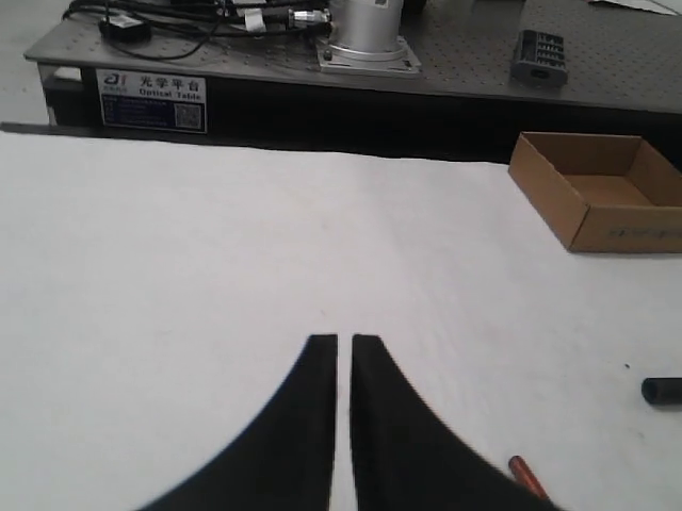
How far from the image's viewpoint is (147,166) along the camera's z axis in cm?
50.6

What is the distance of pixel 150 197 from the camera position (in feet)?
1.54

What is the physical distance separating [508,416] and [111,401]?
0.24 meters

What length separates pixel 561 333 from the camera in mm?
399

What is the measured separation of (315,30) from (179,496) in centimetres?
65.7

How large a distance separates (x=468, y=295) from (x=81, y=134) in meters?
0.41

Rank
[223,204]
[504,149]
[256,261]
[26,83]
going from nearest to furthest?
[256,261] < [223,204] < [504,149] < [26,83]

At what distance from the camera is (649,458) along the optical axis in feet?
1.06

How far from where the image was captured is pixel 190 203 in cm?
46.9

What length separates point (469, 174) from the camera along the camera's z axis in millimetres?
582

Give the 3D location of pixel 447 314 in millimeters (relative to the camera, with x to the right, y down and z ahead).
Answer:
(80, 62, 400)

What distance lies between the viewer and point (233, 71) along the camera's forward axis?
0.59 m

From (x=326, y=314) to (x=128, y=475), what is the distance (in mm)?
162

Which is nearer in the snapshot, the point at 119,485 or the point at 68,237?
the point at 119,485

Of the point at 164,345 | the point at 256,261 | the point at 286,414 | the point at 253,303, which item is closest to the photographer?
the point at 286,414

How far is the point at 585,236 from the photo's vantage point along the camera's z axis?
1.572 ft

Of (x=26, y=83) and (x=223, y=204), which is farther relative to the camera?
(x=26, y=83)

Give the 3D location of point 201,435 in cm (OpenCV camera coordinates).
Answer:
(-7.7, 11.3, 29.4)

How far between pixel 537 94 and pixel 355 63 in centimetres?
22.8

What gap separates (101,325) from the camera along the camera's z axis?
1.140 ft

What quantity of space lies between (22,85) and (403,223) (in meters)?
2.07

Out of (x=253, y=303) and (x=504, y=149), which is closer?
(x=253, y=303)

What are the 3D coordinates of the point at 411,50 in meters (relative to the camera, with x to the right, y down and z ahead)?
(0.092, -0.240, 0.694)
